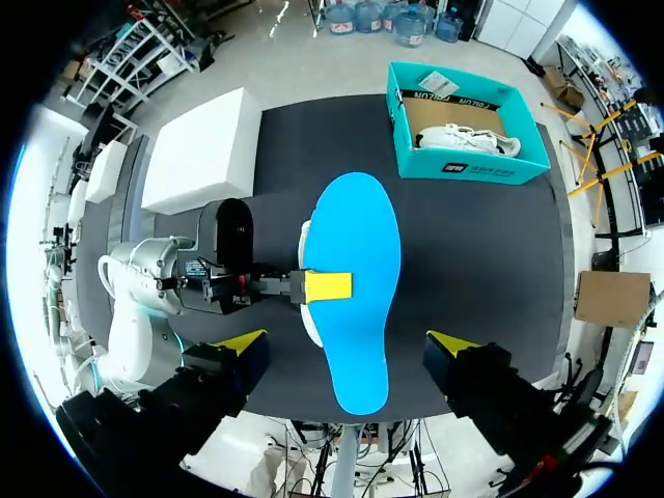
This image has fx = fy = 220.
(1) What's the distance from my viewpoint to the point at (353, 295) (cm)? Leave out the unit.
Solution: 19
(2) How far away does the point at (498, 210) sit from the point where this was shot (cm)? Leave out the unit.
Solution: 50
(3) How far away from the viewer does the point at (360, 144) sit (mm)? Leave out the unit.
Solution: 532
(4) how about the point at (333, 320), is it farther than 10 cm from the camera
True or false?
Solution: true
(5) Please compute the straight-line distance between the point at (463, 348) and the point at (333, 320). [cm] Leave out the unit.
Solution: 13
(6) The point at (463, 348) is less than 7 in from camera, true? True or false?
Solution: true
